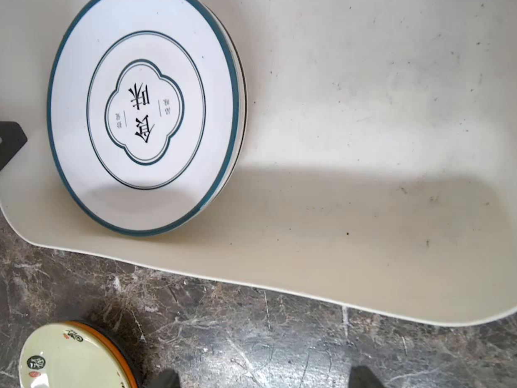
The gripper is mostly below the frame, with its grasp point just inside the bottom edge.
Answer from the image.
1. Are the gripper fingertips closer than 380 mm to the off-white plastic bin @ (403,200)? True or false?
true
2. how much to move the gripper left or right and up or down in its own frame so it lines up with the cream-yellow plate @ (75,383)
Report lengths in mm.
left 212, down 203
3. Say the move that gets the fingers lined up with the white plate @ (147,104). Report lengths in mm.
left 95, up 65
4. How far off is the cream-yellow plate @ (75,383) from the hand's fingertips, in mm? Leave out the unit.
328
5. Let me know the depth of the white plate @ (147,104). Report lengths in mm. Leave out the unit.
231
